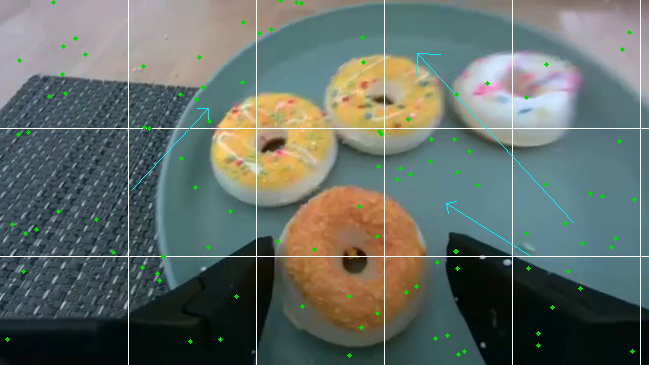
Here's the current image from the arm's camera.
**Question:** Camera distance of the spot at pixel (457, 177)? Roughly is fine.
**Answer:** 13 cm

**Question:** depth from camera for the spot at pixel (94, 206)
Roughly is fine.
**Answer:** 13 cm

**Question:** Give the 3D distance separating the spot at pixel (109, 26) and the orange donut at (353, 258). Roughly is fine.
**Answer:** 20 cm

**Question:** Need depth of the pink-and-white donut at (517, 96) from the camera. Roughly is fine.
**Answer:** 13 cm

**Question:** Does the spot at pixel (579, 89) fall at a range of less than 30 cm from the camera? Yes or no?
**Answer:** yes

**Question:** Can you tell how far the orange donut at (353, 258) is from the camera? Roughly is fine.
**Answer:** 10 cm

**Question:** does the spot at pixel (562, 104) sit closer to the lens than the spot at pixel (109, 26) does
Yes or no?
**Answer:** yes

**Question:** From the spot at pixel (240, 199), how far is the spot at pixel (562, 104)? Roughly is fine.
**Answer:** 13 cm

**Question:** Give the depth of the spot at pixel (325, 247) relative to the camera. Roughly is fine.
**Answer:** 9 cm

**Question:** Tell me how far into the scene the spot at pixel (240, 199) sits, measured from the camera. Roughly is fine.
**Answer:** 11 cm

